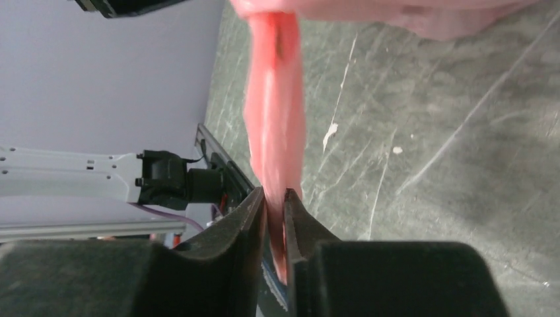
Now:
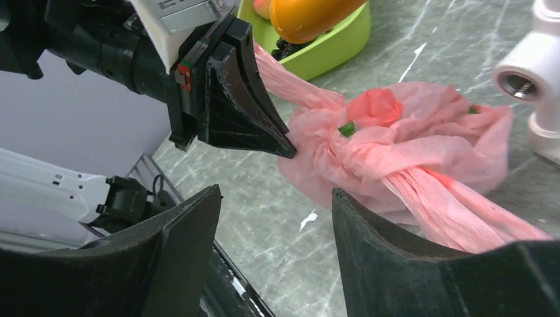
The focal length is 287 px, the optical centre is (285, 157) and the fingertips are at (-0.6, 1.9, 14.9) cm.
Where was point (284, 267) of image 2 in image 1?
[317, 203]
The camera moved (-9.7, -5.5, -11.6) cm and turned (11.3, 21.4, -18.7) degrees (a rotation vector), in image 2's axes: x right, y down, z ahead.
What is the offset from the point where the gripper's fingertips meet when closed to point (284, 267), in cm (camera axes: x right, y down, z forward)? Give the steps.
Same point in image 1: (317, 203)
Lens distortion: small
Corrected for the turn = (317, 203) rotated by (-11.3, -21.4, 18.7) degrees = (180, 257)
Disparity in x = 180 - 284 = -104 px
Pixels from centre = 180 - 285 = -105 px
Depth = (focal length * move right - pixels from centre * move ahead) / disparity = (287 * (-9.7) - (-105) * (-11.6)) / (-104) = (-2783.9 - 1218) / (-104) = -4001.9 / (-104) = 38.5 cm
Right of the camera ~ 0.0 cm
Down from the camera ~ 14.9 cm
From the fingertips = (right, down, depth) - fingertips = (0.0, 14.9, 38.5) - (-0.6, 1.9, 14.9) = (0.6, 13.0, 23.6) cm
Between the fingers? no
